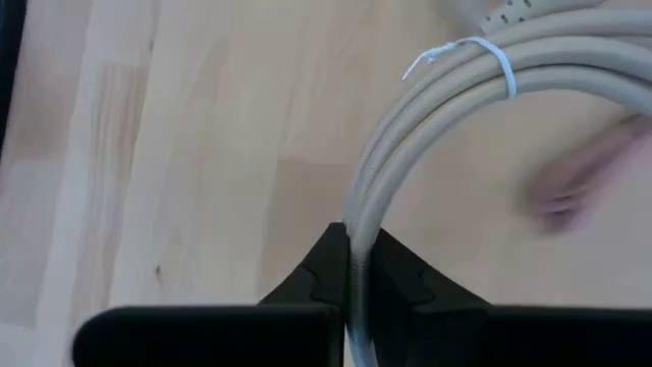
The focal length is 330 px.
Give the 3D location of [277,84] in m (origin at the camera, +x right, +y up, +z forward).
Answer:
(-0.030, 0.062, 0.209)

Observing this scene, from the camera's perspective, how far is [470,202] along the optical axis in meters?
0.199

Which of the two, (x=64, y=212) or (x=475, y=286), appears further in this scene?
(x=64, y=212)

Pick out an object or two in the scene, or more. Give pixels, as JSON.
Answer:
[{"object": "white tie", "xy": [506, 69]}]

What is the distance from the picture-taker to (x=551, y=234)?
195 millimetres

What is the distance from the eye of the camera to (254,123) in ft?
0.686

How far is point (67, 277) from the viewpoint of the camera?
216 mm

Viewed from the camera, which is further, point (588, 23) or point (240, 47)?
point (240, 47)

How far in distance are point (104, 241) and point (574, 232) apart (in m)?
0.294

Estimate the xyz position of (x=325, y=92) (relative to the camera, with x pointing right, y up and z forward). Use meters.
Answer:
(0.000, 0.056, 0.206)

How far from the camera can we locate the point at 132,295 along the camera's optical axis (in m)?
0.212

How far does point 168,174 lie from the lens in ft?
0.697

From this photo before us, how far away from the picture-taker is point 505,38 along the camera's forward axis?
8.3 centimetres

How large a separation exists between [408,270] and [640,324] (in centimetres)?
4.1

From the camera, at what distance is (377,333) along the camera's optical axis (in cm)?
8.4

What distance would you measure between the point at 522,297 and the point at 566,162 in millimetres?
84

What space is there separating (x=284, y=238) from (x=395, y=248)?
12.9 centimetres
